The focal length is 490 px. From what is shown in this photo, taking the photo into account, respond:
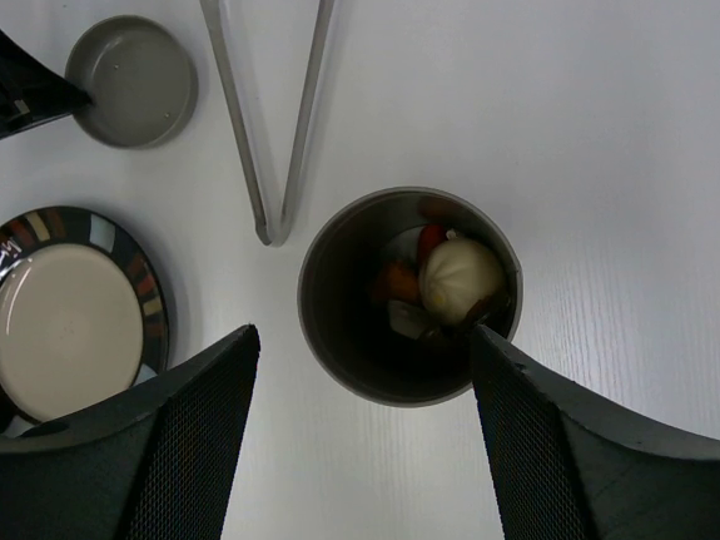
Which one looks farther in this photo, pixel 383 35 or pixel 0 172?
pixel 0 172

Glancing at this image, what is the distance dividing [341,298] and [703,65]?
0.310 m

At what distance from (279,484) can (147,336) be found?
0.164 metres

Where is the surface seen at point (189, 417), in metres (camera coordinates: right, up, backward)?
(-0.032, -0.028, -0.093)

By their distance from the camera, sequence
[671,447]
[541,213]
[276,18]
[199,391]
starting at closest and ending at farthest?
[671,447]
[199,391]
[541,213]
[276,18]

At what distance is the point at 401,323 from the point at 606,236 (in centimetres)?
17.2

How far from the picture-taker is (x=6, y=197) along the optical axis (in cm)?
47.1

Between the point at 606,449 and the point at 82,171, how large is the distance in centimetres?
49.8

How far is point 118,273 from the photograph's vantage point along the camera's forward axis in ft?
1.400

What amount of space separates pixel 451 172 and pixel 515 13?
0.133m

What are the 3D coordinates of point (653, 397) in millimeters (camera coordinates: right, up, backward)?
(209, -91, -342)

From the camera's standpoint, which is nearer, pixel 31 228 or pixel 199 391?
pixel 199 391

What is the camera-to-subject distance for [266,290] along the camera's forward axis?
0.409 m

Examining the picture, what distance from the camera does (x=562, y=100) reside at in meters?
0.363

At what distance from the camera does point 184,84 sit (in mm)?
432

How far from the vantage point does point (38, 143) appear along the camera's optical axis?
466mm

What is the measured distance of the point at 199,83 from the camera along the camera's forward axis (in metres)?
0.431

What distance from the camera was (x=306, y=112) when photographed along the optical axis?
1.335 ft

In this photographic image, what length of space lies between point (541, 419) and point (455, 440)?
0.305m

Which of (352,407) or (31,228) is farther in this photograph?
(31,228)

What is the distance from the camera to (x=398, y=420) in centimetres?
38.1

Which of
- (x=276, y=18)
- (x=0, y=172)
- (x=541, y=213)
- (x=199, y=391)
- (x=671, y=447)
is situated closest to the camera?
(x=671, y=447)

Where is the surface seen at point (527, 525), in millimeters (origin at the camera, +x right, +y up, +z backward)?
(33, -50, -95)
